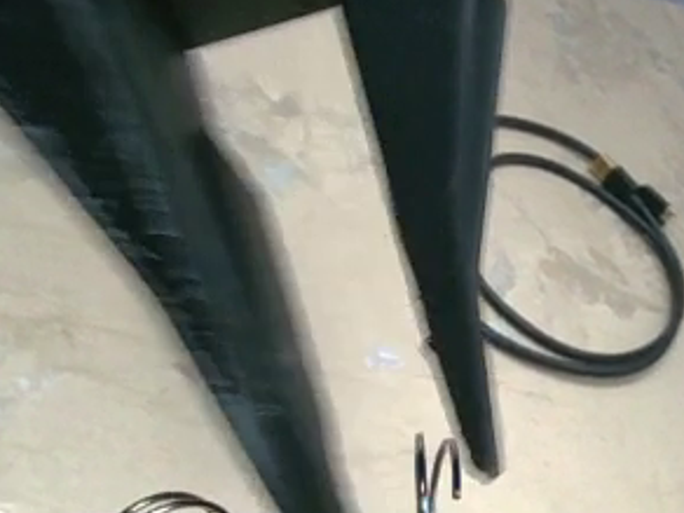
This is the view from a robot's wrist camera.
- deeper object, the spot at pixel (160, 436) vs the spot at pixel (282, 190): The spot at pixel (282, 190).
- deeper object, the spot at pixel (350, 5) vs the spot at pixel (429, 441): The spot at pixel (429, 441).
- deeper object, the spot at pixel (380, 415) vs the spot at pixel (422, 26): The spot at pixel (380, 415).
